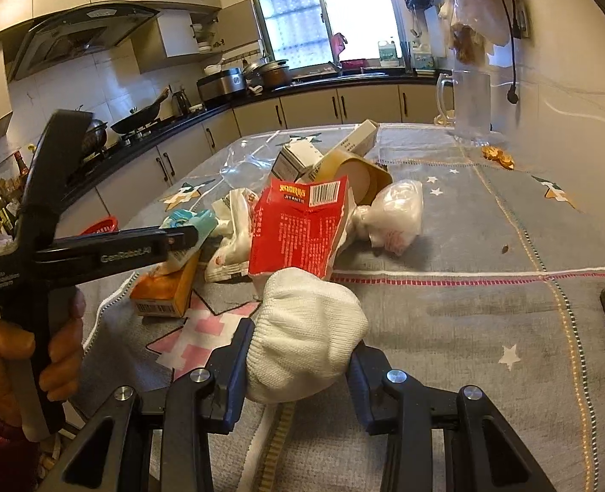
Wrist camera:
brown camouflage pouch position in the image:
Not found.
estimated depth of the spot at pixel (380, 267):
20.5 centimeters.
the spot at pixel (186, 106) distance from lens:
160.5 centimeters.
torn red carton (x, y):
(300, 231)
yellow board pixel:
Not found.
